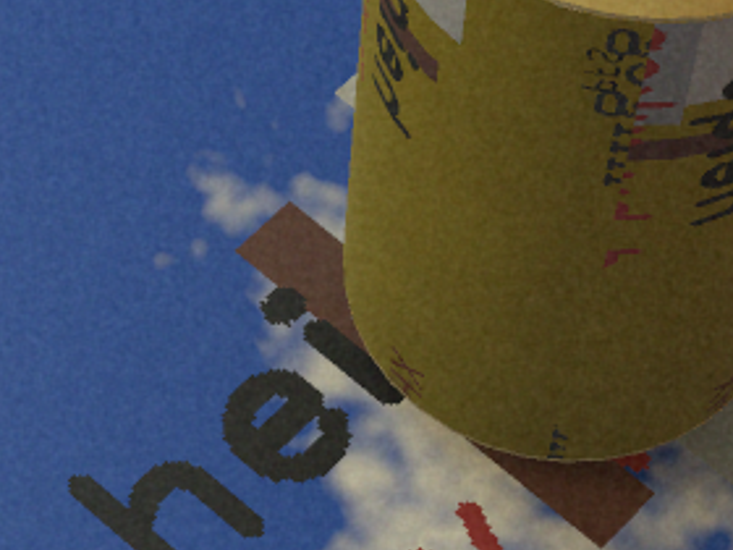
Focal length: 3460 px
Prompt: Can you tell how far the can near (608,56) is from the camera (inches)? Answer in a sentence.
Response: The camera is 16.4 inches from the can near (608,56).

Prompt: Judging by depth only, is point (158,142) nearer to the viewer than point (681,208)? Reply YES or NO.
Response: NO

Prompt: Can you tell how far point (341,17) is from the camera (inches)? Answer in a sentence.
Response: The camera is 21.7 inches from point (341,17).

